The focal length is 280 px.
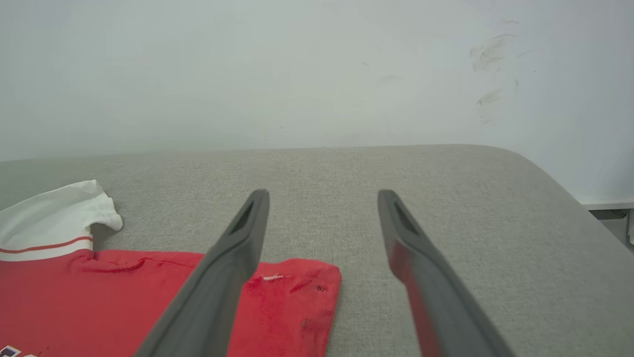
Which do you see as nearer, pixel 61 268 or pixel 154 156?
pixel 61 268

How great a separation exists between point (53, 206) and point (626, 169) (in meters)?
1.144

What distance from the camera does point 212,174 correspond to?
396mm

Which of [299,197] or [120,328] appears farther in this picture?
[299,197]

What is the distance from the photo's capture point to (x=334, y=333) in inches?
8.17

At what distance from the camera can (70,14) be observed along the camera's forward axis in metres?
0.506

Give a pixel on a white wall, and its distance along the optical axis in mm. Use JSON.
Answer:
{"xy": [299, 67], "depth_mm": 549}

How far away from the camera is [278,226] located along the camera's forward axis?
299 millimetres

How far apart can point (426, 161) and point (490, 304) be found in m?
0.229

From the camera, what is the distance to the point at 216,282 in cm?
7.0

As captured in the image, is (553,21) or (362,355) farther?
(553,21)

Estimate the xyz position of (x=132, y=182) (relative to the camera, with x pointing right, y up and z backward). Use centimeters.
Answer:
(-26.2, -0.5, -39.1)

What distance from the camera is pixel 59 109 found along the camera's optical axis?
611 mm

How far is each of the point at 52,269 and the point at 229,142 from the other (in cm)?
42.0

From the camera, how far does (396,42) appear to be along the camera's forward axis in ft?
1.702

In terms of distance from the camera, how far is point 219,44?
1.739ft

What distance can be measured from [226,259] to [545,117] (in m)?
0.744

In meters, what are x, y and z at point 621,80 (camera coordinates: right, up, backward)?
(0.624, 0.201, -0.527)
